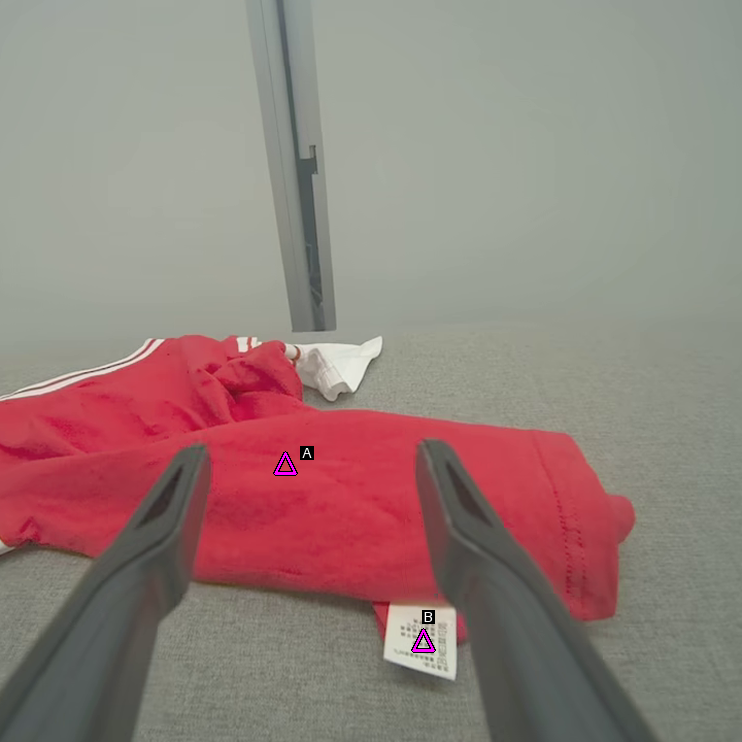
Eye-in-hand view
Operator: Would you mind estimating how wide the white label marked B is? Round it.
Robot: Approximately 3 cm
